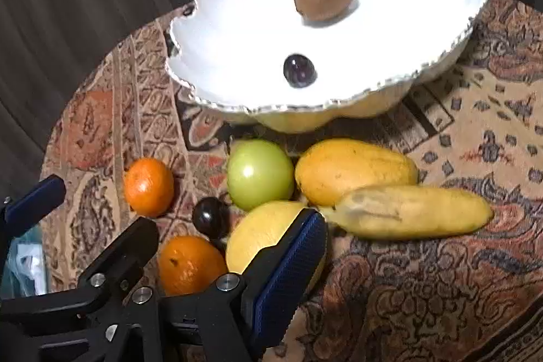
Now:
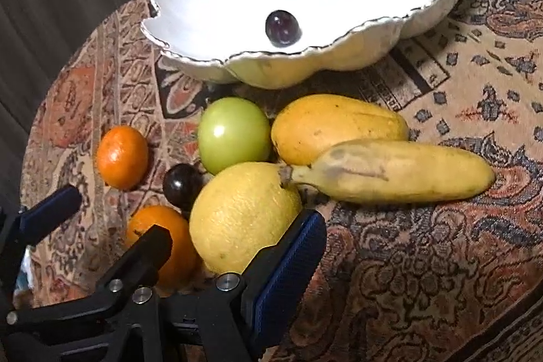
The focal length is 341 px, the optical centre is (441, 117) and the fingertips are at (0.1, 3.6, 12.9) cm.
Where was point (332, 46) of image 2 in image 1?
[352, 102]
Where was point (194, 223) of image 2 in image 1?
[231, 255]
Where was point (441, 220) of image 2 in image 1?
[446, 250]
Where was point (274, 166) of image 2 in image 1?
[301, 206]
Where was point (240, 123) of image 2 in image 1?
[267, 165]
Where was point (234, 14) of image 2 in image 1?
[253, 53]
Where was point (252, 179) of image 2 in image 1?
[282, 218]
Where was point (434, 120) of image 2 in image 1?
[440, 161]
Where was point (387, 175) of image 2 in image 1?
[401, 216]
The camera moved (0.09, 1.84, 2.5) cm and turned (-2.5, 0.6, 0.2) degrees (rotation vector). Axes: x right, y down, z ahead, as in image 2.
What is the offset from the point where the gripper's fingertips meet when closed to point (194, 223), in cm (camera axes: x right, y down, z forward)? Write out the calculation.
Match in image 1: (231, 255)
Lens distortion: too large to triangulate
Depth ≈ 11.6 cm
Right of the camera ≈ -11.0 cm
Down from the camera ≈ 4.7 cm
Offset = (right, down, depth) − fingertips = (-11.0, 4.7, 11.6) − (0.1, 3.6, 12.9) = (-11.1, 1.1, -1.3) cm
Between the fingers? no
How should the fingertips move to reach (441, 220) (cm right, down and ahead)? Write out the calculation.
Match in image 1: (446, 250)
Lens distortion: too large to triangulate
Depth ≈ 17.2 cm
Right of the camera ≈ 0.0 cm
Down from the camera ≈ 5.4 cm
Offset = (right, down, depth) − fingertips = (0.0, 5.4, 17.2) − (0.1, 3.6, 12.9) = (-0.1, 1.8, 4.3) cm
Between the fingers? no
